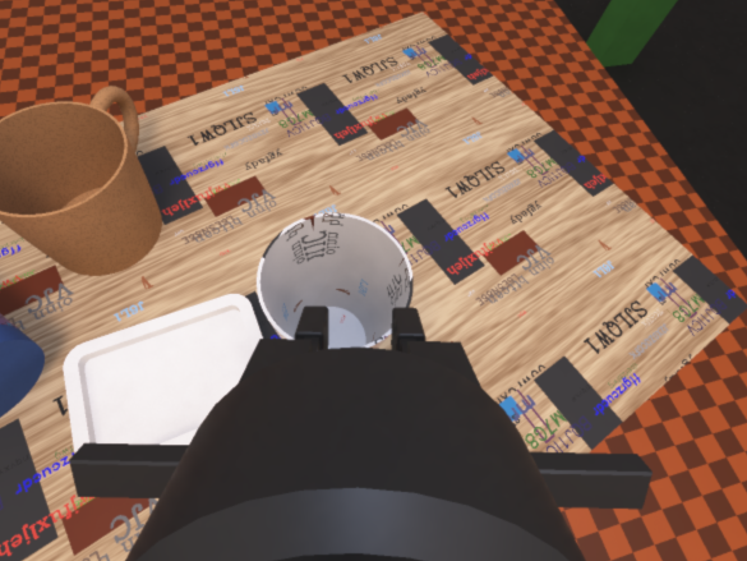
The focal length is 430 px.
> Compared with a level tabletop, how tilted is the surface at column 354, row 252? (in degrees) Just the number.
83
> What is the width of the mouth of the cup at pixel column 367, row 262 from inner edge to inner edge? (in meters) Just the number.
0.068
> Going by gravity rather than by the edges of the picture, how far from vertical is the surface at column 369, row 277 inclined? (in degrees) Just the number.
8
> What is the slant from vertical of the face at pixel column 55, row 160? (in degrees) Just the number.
3
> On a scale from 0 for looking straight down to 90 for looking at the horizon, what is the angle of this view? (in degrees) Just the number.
27
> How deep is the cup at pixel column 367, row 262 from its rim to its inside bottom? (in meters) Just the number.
0.088
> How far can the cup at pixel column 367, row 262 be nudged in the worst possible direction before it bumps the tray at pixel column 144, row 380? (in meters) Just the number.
0.015
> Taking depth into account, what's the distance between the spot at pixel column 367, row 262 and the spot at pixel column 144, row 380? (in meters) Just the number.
0.149
